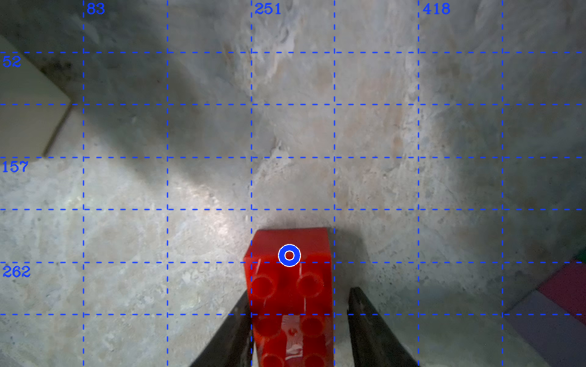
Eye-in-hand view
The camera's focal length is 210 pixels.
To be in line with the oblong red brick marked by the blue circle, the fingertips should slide 0.004 m left.
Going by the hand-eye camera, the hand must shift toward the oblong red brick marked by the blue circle up.
